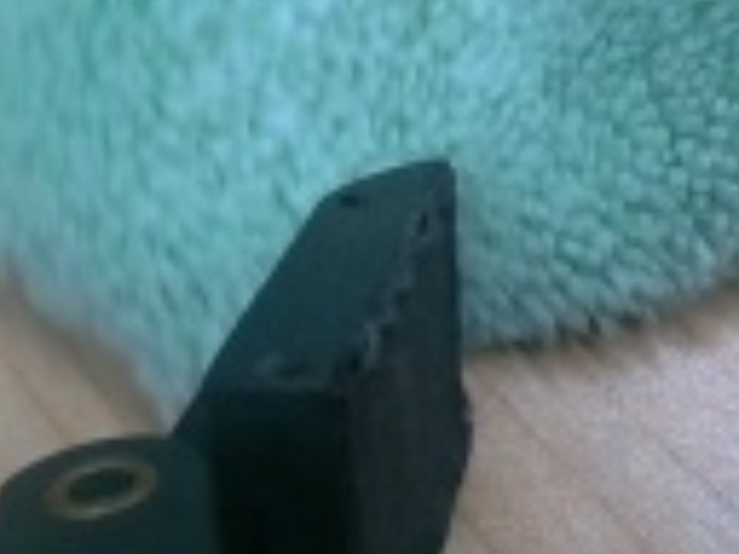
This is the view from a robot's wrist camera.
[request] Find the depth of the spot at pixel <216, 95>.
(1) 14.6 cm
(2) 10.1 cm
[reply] 2
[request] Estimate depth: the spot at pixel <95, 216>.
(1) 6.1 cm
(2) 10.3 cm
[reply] 2
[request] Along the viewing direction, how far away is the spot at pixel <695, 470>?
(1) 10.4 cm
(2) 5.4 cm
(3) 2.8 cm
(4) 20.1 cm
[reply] 1
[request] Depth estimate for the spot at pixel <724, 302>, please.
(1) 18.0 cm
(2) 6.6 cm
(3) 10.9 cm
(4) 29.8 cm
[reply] 3
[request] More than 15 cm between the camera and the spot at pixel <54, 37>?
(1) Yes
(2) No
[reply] 2
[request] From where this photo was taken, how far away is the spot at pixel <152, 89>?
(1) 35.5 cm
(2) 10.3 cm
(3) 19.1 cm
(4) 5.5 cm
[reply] 2
